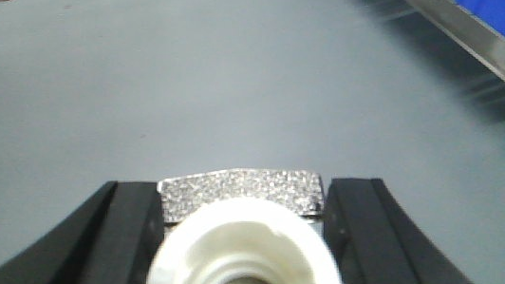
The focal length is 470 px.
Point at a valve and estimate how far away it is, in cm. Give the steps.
Location: (229, 234)
Edge pixels: (153, 260), (334, 260)
Apparent span = 334 − 153 = 181 px
True span ≈ 4.0 cm
Depth = focal length × true span / apparent span = 470 × 4.0 / 181 = 10.4 cm
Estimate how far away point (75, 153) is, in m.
1.542
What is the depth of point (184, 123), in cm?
166.4
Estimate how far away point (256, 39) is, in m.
2.083
